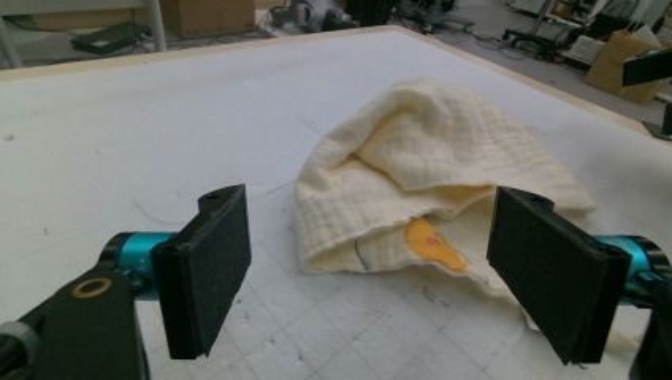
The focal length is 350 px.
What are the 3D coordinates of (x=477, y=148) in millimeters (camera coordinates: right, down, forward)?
(97, -29, 235)

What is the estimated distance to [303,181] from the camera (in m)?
0.193

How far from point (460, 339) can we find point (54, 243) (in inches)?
8.22

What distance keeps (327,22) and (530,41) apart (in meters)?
2.099

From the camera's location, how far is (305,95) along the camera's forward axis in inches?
13.40

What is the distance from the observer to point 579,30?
3.011m

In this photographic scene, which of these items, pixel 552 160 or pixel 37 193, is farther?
pixel 552 160

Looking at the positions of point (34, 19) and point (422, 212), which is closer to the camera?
point (422, 212)

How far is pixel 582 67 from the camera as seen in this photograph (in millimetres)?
2888

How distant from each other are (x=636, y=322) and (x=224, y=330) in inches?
8.60

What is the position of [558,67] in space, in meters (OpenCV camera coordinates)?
(1.868, -1.033, 2.868)

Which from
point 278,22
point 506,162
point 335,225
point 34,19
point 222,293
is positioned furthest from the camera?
point 278,22

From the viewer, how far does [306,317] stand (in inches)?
6.44

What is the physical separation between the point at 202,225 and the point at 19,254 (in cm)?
15.6

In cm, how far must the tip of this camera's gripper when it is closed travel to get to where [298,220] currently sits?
7.7

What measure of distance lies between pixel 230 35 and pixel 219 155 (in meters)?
2.366

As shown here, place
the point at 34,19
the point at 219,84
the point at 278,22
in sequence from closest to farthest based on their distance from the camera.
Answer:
the point at 219,84, the point at 34,19, the point at 278,22

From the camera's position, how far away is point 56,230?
180mm

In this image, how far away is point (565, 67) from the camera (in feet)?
9.507

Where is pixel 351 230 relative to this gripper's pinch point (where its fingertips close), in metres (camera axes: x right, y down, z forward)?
(-0.002, 0.013, 0.059)

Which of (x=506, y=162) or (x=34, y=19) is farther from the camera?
(x=34, y=19)

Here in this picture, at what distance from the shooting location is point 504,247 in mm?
93

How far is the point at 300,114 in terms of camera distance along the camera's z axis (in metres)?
0.310

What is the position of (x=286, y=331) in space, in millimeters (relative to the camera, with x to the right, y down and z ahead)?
(-23, 65, 157)

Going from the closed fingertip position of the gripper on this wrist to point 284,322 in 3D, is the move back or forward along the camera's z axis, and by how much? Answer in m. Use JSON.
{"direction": "forward", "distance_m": 0.047}

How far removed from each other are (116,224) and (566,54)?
143.75 inches

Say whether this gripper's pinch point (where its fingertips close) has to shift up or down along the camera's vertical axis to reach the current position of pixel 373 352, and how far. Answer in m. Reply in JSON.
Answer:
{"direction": "down", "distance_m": 0.066}
